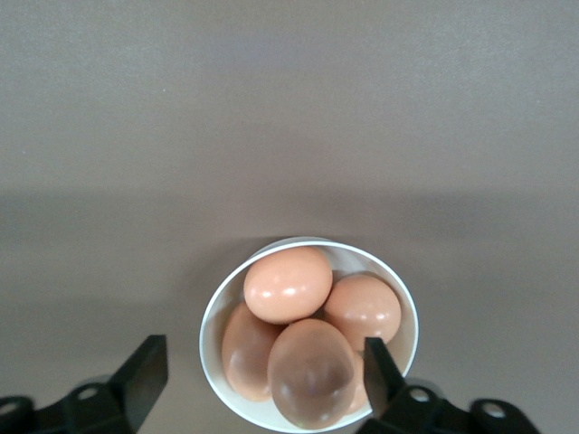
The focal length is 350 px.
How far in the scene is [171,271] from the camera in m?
0.22

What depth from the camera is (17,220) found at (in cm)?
20.5

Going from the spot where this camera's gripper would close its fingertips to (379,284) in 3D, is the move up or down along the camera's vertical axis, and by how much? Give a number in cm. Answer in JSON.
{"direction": "up", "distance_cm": 2.4}

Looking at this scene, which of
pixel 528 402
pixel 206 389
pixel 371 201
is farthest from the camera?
pixel 528 402

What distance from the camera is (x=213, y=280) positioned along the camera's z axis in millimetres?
224

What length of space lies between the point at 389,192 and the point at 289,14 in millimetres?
118

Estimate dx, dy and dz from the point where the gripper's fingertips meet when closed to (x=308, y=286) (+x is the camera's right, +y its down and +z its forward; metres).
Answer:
(0.020, -0.025, 0.017)

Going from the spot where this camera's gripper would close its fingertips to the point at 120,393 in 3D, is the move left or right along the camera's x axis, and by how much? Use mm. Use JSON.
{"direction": "left", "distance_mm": 45}

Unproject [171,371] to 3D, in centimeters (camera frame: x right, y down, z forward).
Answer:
(-8.2, 10.4, 23.8)

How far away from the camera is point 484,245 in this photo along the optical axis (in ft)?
0.76

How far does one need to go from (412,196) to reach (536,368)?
17.1 centimetres

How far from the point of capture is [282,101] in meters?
0.20

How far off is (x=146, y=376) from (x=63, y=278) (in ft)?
0.41

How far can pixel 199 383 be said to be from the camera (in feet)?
0.79

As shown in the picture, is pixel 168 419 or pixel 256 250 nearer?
pixel 256 250

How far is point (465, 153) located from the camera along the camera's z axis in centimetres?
21.7

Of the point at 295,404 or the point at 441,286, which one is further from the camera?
the point at 441,286

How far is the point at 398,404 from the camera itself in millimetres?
102

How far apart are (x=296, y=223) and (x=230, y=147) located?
0.06 m

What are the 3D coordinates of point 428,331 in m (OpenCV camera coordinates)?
(0.096, 0.080, 0.245)

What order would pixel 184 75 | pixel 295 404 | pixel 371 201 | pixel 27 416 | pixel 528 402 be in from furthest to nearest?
1. pixel 528 402
2. pixel 371 201
3. pixel 184 75
4. pixel 295 404
5. pixel 27 416

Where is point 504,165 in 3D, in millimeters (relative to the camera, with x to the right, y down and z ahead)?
(135, -34, 220)

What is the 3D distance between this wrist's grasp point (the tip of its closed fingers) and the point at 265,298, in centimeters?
2.3

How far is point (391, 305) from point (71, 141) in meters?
0.20

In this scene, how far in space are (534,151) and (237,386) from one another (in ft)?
0.75

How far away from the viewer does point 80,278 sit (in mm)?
217

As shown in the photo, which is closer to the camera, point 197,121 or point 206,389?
point 197,121
